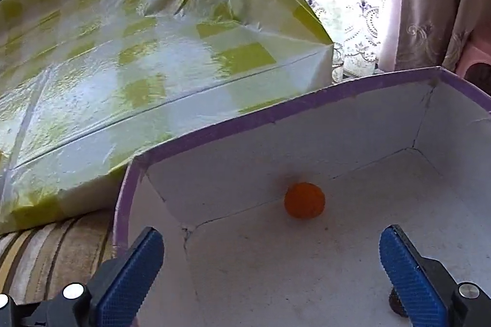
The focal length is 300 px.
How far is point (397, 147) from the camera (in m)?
0.32
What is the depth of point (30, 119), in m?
0.28
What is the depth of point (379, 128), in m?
0.29
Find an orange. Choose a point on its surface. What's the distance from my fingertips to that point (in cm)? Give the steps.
Where the fingertips would meet: pixel (275, 232), depth ≈ 12.9 cm
Orange: pixel (303, 200), depth ≈ 26.5 cm
Forward = object depth − fingertip depth = 26.5 − 12.9 = 13.6 cm
Right of the fingertips ≈ 2.7 cm
Down from the fingertips ≈ 0.8 cm
Total distance = √(forward² + right² + down²) = √(13.6² + 2.7² + 0.8²) = 13.9 cm
